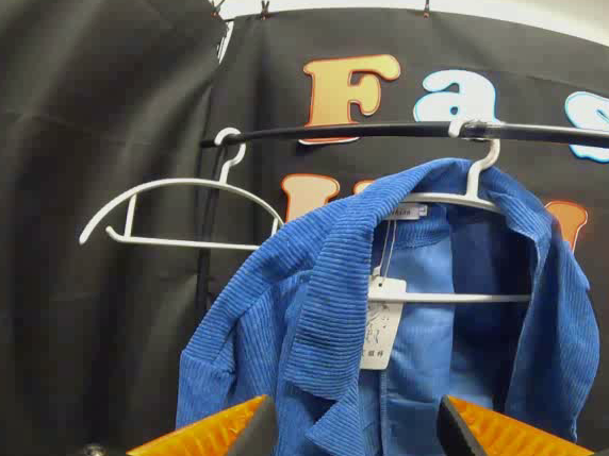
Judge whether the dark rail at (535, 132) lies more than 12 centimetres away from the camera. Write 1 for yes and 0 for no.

1

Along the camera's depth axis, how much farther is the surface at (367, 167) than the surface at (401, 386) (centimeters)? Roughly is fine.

roughly 53 centimetres

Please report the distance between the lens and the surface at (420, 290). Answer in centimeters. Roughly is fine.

roughly 29 centimetres

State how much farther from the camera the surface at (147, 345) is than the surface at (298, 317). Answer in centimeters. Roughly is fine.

roughly 59 centimetres

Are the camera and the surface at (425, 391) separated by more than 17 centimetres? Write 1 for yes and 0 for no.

1

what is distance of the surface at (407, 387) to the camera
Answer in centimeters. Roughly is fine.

roughly 28 centimetres

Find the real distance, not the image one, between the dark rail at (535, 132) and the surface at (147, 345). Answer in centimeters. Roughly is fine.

roughly 100 centimetres

